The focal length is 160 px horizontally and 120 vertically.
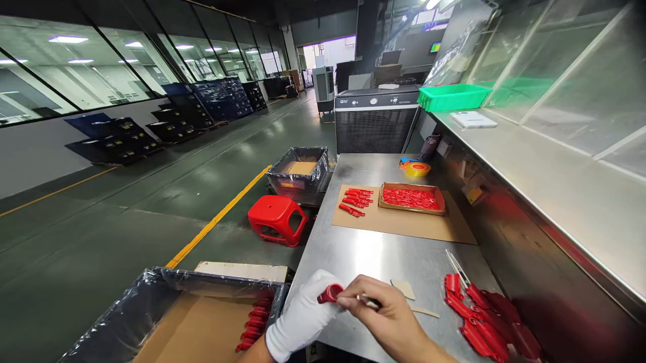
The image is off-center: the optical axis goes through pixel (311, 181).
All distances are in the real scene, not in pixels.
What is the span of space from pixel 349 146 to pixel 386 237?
118.2cm

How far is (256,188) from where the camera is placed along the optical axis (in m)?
2.073

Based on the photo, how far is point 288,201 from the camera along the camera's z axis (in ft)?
4.039

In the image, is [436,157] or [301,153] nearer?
[436,157]

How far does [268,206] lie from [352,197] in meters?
0.728

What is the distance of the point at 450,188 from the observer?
74.1 centimetres

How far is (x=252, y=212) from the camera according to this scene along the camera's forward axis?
1235 millimetres

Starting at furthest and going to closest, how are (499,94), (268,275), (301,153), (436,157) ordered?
1. (301,153)
2. (436,157)
3. (268,275)
4. (499,94)

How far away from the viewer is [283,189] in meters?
1.300

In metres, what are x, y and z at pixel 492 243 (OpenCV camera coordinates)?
(0.547, 0.247, 0.482)

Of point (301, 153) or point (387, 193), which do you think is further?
point (301, 153)

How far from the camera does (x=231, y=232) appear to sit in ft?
5.459

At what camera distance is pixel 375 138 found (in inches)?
53.91

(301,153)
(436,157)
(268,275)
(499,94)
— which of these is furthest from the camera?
(301,153)

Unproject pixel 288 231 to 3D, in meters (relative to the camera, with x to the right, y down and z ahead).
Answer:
(-0.180, 0.500, 1.229)

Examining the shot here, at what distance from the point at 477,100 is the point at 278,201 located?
1231mm

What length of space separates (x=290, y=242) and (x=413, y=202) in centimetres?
105.9

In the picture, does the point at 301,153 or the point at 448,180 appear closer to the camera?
the point at 448,180

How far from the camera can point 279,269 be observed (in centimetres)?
78.9

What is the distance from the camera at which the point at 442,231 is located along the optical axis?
589mm

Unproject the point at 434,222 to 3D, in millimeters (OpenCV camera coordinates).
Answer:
(473, 208, 617)

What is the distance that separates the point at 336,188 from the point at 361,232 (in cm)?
33.1

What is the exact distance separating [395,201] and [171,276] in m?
0.966
